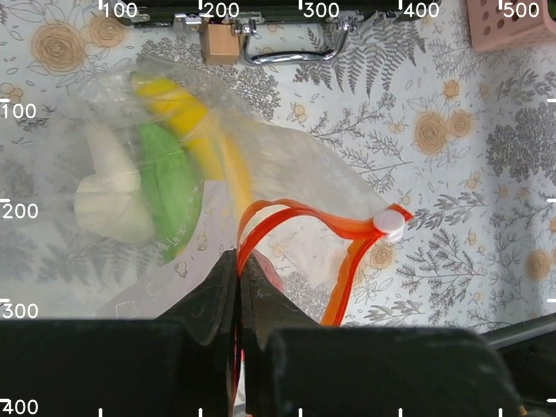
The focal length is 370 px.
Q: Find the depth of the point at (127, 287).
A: 30.8 centimeters
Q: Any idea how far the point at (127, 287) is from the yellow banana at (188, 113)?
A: 15.9 centimeters
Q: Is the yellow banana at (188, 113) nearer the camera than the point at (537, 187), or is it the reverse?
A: the yellow banana at (188, 113)
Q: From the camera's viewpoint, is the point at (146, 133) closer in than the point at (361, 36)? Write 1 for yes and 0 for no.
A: 1
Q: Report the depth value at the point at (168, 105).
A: 31.4 centimeters
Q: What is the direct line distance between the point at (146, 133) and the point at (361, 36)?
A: 23.4 centimeters
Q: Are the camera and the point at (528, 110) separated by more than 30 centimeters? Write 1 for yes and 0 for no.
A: 1
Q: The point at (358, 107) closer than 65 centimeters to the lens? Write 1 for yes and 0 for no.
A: 1
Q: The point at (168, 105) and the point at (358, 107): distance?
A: 18.7 centimeters
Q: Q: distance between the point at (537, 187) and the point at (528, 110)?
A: 9.1 centimeters
